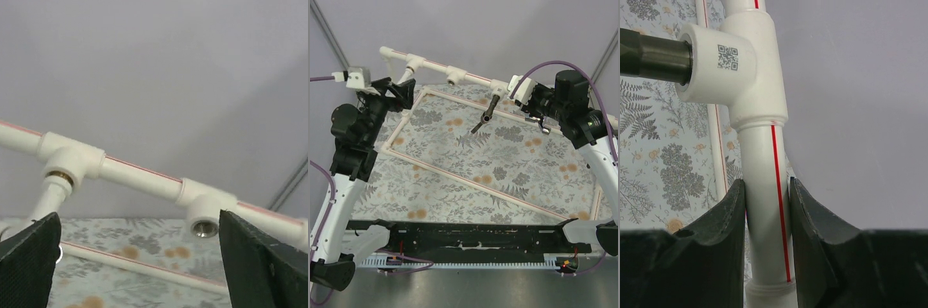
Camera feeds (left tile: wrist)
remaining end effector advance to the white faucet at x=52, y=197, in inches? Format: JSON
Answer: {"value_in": 3.0}
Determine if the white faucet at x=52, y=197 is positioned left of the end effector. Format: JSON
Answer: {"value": true}
